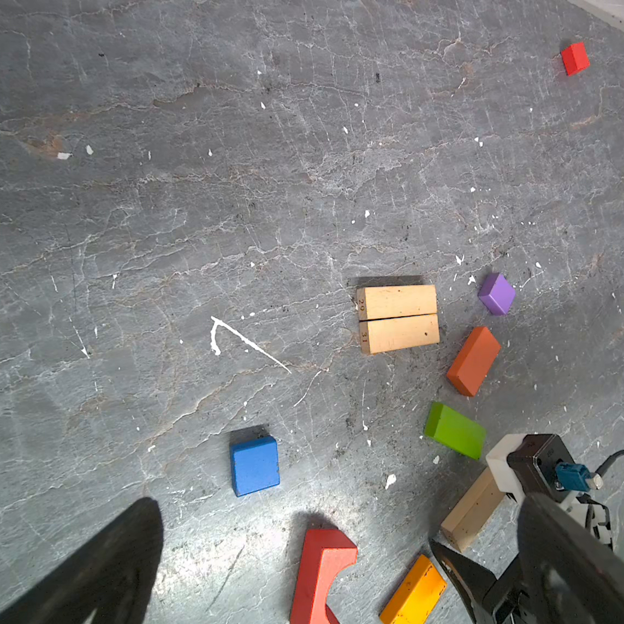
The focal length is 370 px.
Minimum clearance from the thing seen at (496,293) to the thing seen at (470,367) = 2.4 cm
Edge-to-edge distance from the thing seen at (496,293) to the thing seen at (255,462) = 24.1 cm
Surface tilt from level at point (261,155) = 0 degrees
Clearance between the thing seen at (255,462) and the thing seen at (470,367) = 17.4 cm
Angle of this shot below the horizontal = 67 degrees
